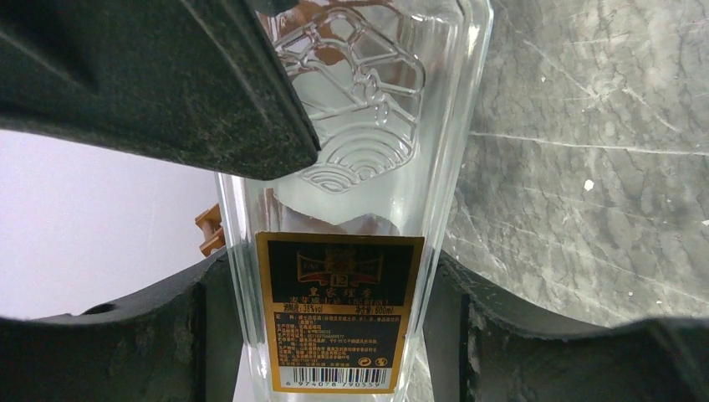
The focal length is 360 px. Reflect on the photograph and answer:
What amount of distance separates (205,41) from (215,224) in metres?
0.409

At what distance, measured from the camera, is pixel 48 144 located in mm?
521

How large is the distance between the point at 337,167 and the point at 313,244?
2.3 cm

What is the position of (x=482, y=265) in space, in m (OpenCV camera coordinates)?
(0.121, 0.057, 0.336)

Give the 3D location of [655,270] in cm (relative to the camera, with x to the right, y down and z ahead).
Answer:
(18.2, 4.1, 21.4)

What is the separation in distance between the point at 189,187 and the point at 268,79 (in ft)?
1.969

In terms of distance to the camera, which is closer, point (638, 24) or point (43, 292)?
point (638, 24)

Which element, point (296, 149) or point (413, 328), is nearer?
point (296, 149)

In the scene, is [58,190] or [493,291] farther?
[58,190]

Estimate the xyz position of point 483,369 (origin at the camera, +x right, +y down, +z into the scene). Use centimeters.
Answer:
(2.7, 3.4, 7.3)

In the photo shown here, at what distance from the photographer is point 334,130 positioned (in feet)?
0.269

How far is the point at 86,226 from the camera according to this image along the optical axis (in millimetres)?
526

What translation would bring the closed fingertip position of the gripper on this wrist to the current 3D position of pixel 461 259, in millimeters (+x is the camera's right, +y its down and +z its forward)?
(115, 39, 213)

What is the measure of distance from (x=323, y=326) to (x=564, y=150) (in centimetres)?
24.7

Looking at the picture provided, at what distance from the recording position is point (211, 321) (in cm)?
9.5

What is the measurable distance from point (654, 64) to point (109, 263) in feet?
2.152

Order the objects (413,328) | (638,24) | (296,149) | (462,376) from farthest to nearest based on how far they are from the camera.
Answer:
(638,24)
(413,328)
(462,376)
(296,149)

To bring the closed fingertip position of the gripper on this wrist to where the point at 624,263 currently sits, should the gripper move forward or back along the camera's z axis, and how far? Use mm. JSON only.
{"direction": "forward", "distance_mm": 80}

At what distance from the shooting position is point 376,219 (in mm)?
94

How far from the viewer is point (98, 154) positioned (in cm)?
54.7

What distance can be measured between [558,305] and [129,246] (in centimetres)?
56.8

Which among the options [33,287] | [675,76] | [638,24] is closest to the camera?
[675,76]

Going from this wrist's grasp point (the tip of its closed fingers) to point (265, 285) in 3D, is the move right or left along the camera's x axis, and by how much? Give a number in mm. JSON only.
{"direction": "left", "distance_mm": 19}

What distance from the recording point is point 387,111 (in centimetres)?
8.1

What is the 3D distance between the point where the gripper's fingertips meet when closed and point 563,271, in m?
0.202

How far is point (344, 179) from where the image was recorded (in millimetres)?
89

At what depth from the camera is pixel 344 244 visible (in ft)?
0.319
